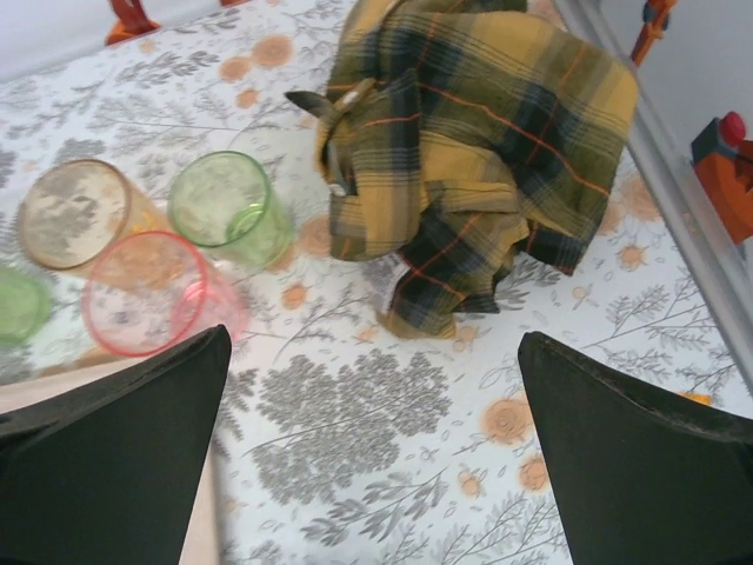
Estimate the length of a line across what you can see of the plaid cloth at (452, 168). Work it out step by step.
Real size ≈ 21.2 cm
Edge pixels: (319, 168), (615, 168)
Size in pixels = 615 − 319 = 296 px
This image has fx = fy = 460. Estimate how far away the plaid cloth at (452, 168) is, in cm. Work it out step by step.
Distance from the camera = focal length × real size ÷ size in pixels = 460 × 21.2 ÷ 296 = 32.9 cm
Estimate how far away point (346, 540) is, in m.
0.32
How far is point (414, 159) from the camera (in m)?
0.29
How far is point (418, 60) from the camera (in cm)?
31.3
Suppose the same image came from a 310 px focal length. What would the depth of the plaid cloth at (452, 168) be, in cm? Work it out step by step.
Distance from the camera = focal length × real size ÷ size in pixels = 310 × 21.2 ÷ 296 = 22.2 cm
